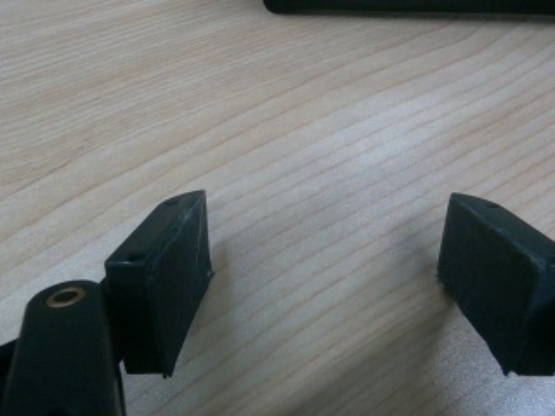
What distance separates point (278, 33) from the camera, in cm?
15.1 cm
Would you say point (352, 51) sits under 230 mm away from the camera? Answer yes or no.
yes
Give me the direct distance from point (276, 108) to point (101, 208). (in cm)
6.6 cm
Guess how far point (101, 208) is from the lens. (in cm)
11.6 cm
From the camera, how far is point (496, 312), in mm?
67 mm
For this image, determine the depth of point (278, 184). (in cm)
11.8 cm
